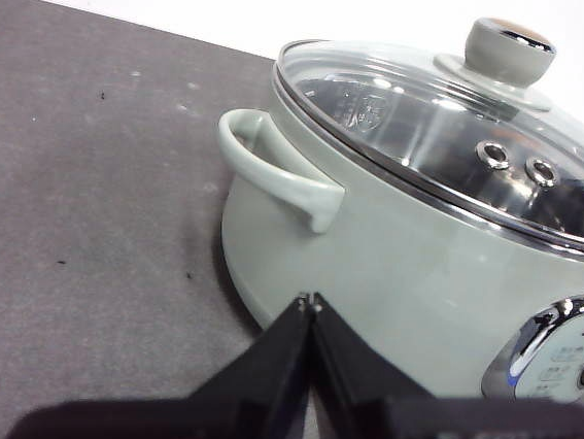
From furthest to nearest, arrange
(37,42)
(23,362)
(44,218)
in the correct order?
1. (37,42)
2. (44,218)
3. (23,362)

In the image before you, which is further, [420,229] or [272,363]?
[420,229]

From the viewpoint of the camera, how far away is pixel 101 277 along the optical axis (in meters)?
0.282

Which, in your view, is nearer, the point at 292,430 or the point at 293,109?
the point at 292,430

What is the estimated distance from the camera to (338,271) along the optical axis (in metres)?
0.213

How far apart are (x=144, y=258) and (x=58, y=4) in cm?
53.6

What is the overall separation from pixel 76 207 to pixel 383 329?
227 millimetres

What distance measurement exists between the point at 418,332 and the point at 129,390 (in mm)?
140

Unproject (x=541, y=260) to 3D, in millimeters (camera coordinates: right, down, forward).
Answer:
(97, 16, 180)

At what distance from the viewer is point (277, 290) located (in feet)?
0.792

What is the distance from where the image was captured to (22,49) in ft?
1.633

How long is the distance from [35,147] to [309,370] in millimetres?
331

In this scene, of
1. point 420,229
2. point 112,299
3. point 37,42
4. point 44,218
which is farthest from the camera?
point 37,42

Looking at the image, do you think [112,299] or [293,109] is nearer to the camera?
[293,109]

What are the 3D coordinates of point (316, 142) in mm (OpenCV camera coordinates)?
(11, -34, 207)

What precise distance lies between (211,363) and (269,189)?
112mm

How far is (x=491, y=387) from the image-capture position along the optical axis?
0.212 meters

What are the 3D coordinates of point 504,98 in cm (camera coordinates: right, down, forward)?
(11.2, -6.4, 24.2)

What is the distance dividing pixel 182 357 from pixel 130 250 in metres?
0.087

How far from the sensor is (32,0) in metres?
0.626

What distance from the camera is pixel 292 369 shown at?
0.309ft

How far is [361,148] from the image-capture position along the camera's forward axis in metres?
0.194

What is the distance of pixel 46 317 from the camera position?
0.249m
